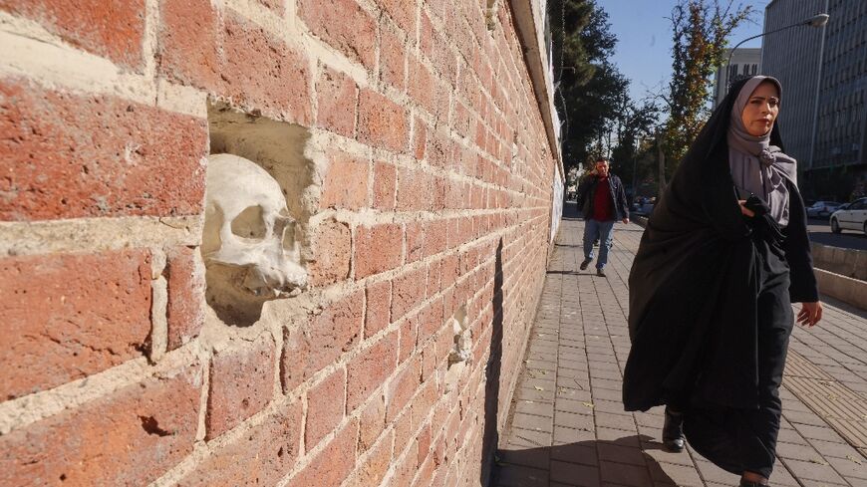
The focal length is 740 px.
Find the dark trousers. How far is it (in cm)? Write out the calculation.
Pixel: (759, 423)
Edge pixels: (729, 471), (777, 248)
Apparent span = √((777 - 729)² + (471 - 248)²) = 228 px
Actual span ≈ 86.5 cm
Distance = focal length × actual span / apparent span = 740 × 86.5 / 228 = 280.7 cm
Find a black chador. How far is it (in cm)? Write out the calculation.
Pixel: (716, 304)
Edge pixels: (716, 462), (736, 83)
Apparent span = √((736 - 716)² + (462 - 83)²) = 380 px
Actual span ≈ 150.3 cm
Distance = focal length × actual span / apparent span = 740 × 150.3 / 380 = 292.7 cm
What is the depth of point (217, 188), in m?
0.999
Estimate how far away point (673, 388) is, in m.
2.976
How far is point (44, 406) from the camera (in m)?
0.793
